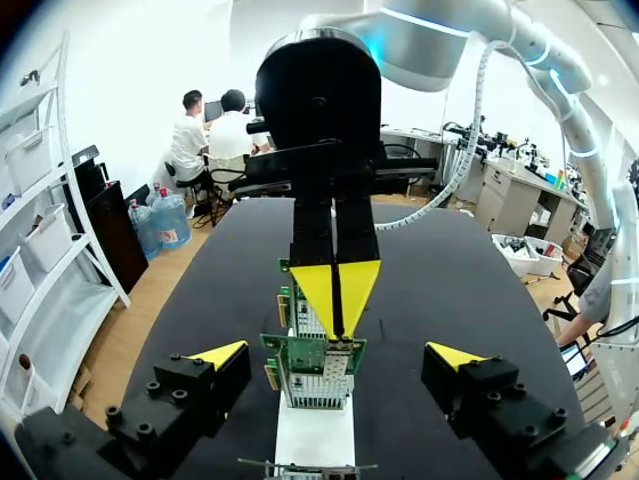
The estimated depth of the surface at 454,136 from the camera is 2.044 meters.
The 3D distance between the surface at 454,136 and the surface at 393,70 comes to 2.428 meters.
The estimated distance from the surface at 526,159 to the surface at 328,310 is 3.193 meters.
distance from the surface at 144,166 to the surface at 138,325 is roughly 1.546 meters
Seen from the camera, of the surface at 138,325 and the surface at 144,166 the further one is the surface at 144,166.
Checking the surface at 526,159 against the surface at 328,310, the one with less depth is the surface at 328,310.
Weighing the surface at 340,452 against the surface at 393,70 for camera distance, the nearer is the surface at 340,452.
